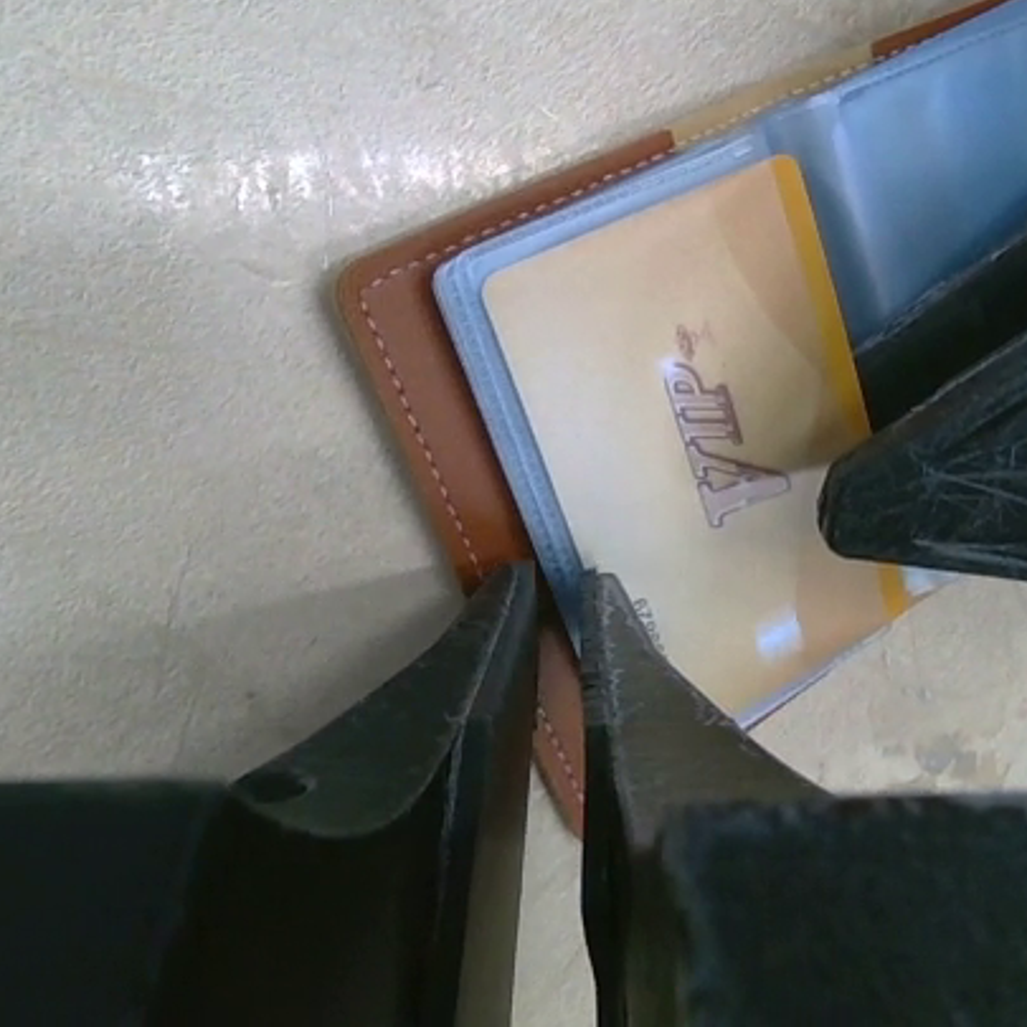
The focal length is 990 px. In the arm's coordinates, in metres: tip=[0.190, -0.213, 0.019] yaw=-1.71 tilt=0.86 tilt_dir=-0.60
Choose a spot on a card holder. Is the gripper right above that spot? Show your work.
Card holder: at (381, 290)
Spot straight below the gripper: (531, 576)
Gap right in the image ~ -0.025 m
Gap up in the image ~ 0.044 m
Image right, in the arm's axes = (cos(yaw), sin(yaw)) = (cos(-1.71), sin(-1.71)) = (-0.139, -0.990)
Image up, in the arm's axes = (-sin(yaw), cos(yaw)) = (0.990, -0.139)
Move = gap right * image right + gap up * image up = -0.025 * (-0.139, -0.990) + 0.044 * (0.990, -0.139) = (0.047, 0.019) m
Target = tip + move = (0.190, -0.213) + (0.047, 0.019) = (0.237, -0.194) m
Distance to move = sqrt(0.047**2 + 0.019**2) = 0.051 m
Lined up (within 0.02 m)? 0.051 >= 0.02, so no
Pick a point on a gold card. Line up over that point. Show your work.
Gold card: at (675, 341)
Spot straight below the gripper: (531, 576)
Gap right in the image ~ 0.018 m
Gap up in the image ~ 0.038 m
Image right, in the arm's axes = (cos(yaw), sin(yaw)) = (cos(-1.71), sin(-1.71)) = (-0.139, -0.990)
Image up, in the arm's axes = (-sin(yaw), cos(yaw)) = (0.990, -0.139)
Move = gap right * image right + gap up * image up = 0.018 * (-0.139, -0.990) + 0.038 * (0.990, -0.139) = (0.035, -0.023) m
Target = tip + move = (0.190, -0.213) + (0.035, -0.023) = (0.225, -0.236) m
Distance to move = sqrt(0.035**2 + (-0.023)**2) = 0.042 m
Lined up before the move (within 0.02 m)? 0.042 >= 0.02, so no
